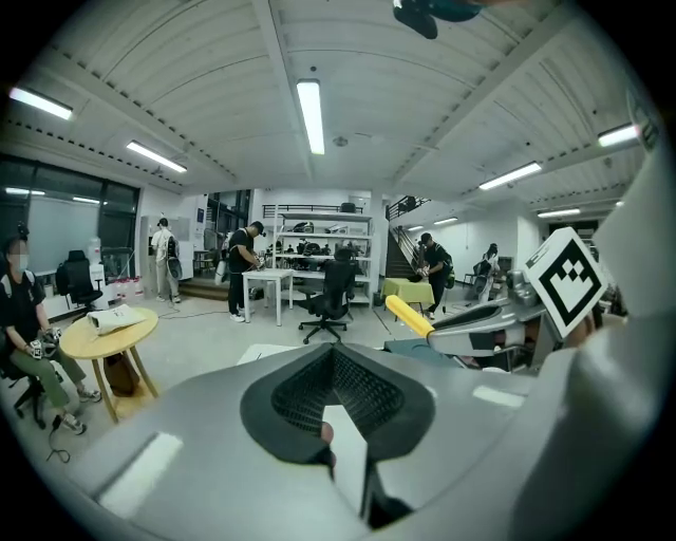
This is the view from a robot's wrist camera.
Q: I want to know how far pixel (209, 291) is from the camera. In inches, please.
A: 119.5 in
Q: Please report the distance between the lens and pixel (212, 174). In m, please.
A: 2.895 m
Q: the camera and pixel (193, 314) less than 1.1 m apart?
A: No
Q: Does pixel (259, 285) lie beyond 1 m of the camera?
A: Yes
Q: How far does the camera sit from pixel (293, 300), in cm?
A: 300.4 cm
